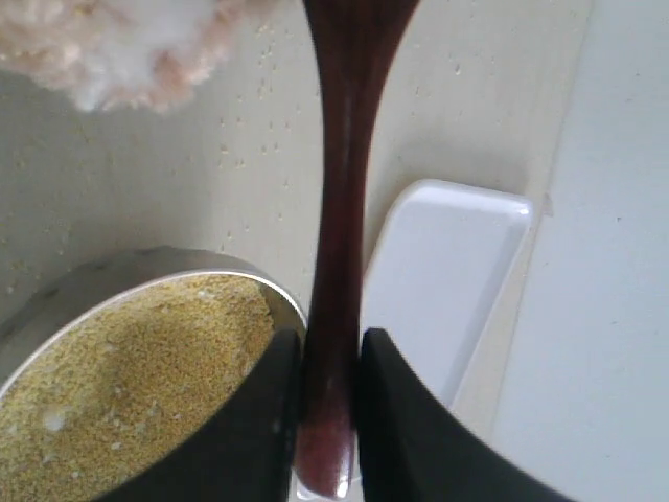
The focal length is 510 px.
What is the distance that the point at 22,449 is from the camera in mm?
183

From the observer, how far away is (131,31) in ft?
0.323

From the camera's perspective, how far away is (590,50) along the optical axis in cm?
41.2

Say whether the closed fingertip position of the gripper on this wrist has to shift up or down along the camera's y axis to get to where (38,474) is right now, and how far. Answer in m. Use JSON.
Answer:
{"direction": "down", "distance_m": 0.058}

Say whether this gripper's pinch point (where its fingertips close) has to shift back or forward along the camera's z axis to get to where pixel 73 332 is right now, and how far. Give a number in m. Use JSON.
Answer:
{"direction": "forward", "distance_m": 0.062}

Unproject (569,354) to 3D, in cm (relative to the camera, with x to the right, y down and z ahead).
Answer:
(23.7, 12.5, 52.0)

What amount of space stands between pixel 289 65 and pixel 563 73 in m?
0.271

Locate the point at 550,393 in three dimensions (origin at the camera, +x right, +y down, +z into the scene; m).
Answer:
(0.233, 0.175, 0.555)

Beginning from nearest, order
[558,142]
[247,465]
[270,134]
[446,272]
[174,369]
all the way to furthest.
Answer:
[247,465] < [174,369] < [270,134] < [446,272] < [558,142]

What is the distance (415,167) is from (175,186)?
0.551 feet

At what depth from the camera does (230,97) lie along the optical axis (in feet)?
0.761

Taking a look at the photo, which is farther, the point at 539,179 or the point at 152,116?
the point at 539,179

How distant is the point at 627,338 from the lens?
465mm

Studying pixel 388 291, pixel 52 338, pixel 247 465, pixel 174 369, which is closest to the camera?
pixel 247 465

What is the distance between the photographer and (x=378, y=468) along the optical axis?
8.5 centimetres

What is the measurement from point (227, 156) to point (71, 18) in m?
0.143

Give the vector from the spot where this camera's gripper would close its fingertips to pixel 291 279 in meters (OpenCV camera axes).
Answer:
(-0.024, -0.002, 0.183)

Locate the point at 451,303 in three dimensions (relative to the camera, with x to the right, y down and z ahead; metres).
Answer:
(0.102, 0.064, 0.443)

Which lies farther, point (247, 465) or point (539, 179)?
point (539, 179)

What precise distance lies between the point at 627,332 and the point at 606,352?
0.111 feet

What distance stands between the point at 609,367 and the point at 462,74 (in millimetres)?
329

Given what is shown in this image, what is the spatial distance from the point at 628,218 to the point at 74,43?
44.2 cm

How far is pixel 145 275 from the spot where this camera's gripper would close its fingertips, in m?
0.080

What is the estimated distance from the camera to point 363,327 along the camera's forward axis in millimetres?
370

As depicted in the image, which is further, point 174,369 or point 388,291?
point 388,291

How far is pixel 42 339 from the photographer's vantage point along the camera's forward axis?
15.3cm

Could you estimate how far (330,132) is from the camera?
99 millimetres
